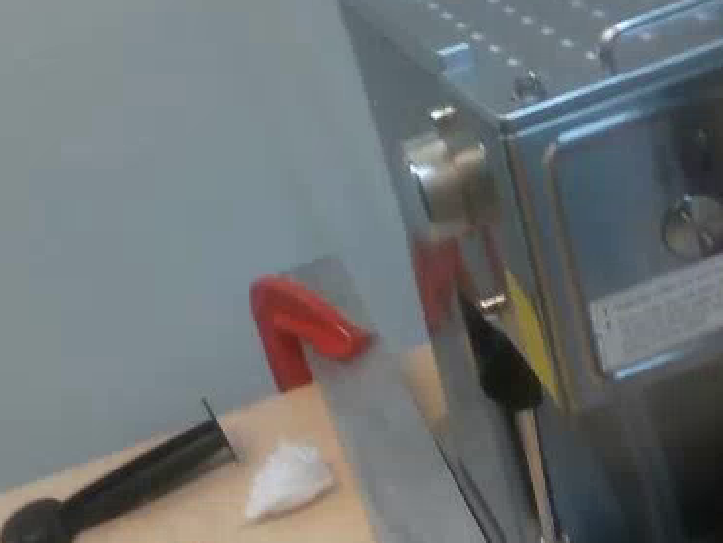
The red clamp at (306,322) is at a depth of 80.5 centimetres.
In camera coordinates, the surface at (312,344) has a depth of 80.8 centimetres.
As for the metal bar at (385,459) and the machine at (688,146), the farther away is the metal bar.
